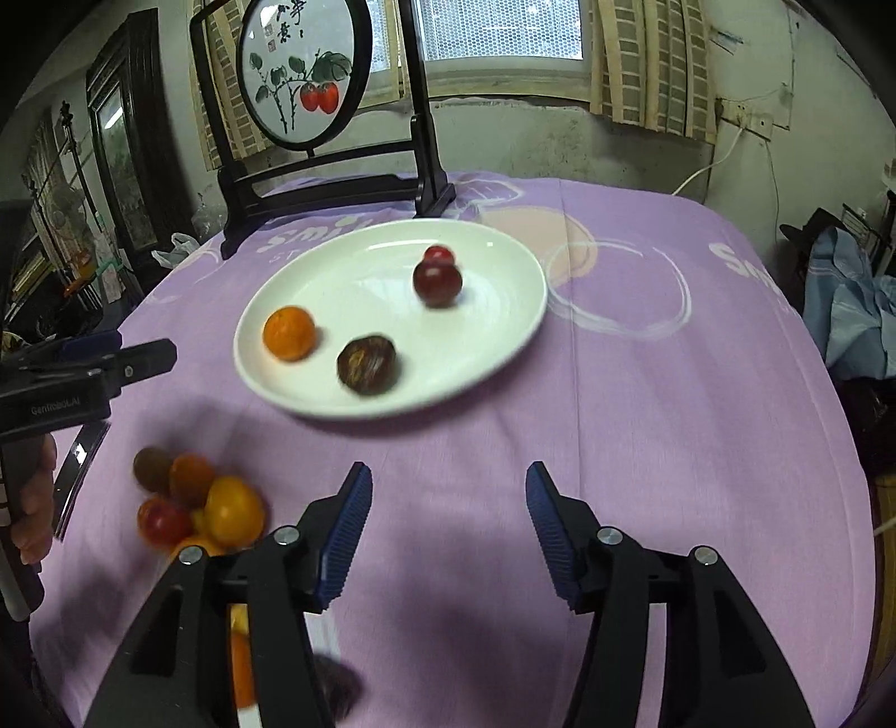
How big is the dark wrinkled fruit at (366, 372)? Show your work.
Real size: about 3.8 cm
Edges: (366, 336), (366, 395)
Size in the image = 395 - 336 = 59 px
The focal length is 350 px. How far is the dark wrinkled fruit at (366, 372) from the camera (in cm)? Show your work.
Depth = focal length * real size / size in the image = 350 * 3.8 / 59 = 22.5 cm
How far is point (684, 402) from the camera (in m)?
0.190
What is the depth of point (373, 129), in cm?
84.2
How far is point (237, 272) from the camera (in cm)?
38.0
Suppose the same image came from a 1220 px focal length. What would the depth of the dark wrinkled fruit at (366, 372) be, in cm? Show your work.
Depth = focal length * real size / size in the image = 1220 * 3.8 / 59 = 78.6 cm
